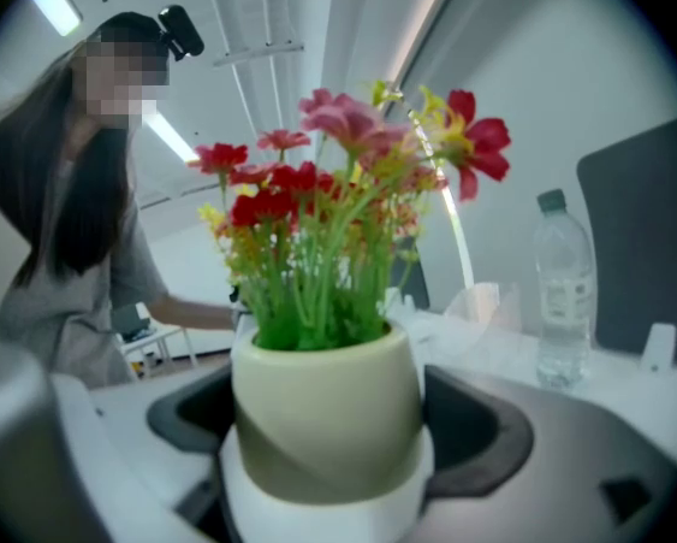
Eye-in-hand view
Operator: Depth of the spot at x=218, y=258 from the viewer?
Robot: 301 centimeters
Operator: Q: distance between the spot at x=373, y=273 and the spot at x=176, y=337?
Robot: 420 centimeters
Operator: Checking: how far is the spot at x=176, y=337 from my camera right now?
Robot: 259 centimeters
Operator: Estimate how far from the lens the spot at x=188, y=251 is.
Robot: 289 centimeters
